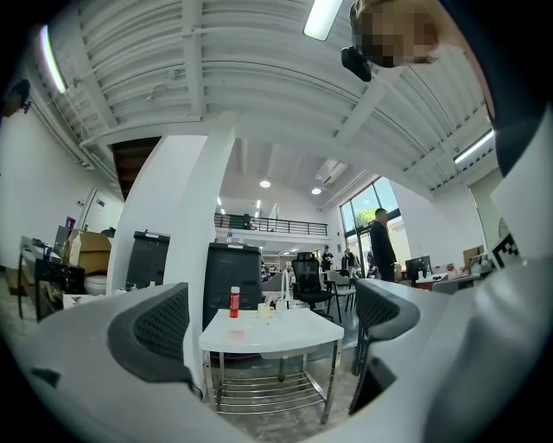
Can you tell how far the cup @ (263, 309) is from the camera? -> 78.6 cm.
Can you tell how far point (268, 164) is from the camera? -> 614.4 cm.
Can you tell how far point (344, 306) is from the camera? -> 226.2 cm.
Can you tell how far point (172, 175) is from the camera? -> 153.9 cm.
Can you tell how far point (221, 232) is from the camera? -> 600.9 cm.
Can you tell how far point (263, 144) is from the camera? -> 522.7 cm.
